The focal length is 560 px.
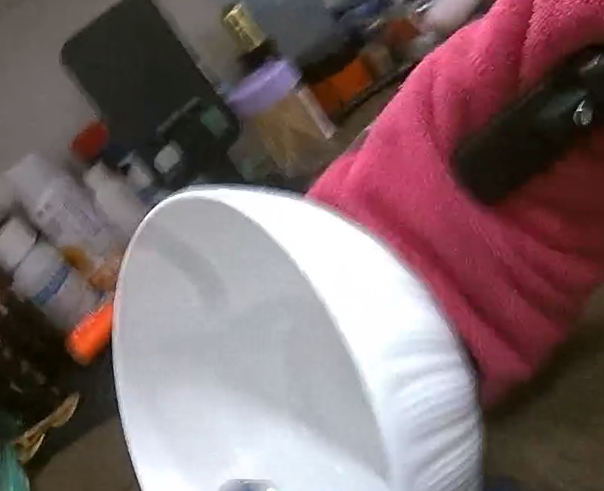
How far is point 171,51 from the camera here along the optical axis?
0.317 meters

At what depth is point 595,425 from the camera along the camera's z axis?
14.6cm

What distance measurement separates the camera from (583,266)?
0.131 m

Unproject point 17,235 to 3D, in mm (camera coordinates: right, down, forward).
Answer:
(-197, -15, 356)

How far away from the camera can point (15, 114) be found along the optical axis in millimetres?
391

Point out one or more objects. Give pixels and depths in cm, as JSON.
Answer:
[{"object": "purple lid", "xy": [264, 84], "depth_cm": 33.7}, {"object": "black stand", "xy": [136, 67], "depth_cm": 30.8}]

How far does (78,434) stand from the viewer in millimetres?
292

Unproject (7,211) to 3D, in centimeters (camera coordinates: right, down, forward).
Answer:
(-20.5, -3.2, 35.5)

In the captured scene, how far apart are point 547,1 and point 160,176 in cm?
25.7

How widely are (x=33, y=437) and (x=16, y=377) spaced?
3.7 centimetres

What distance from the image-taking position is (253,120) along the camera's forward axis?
34.8 cm

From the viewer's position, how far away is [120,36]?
11.76 inches

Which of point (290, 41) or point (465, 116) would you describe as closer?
point (465, 116)

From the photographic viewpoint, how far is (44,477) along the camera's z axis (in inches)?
11.12

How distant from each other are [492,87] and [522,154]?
19 mm

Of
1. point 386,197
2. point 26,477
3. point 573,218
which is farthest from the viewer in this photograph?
point 26,477

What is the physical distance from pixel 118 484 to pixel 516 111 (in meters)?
0.235

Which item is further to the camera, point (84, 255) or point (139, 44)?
point (84, 255)
